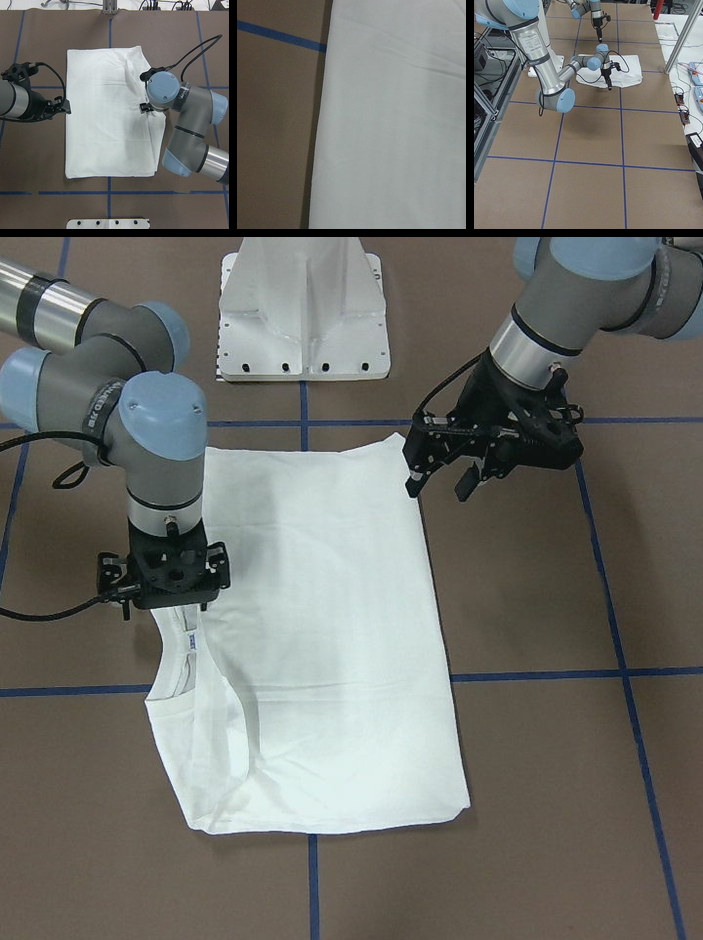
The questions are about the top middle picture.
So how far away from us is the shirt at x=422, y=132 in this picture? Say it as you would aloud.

Thirteen inches.

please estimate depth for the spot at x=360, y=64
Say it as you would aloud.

Twelve inches.

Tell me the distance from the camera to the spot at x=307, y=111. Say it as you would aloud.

Twelve inches.

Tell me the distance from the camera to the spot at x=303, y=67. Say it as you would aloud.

Twelve inches.

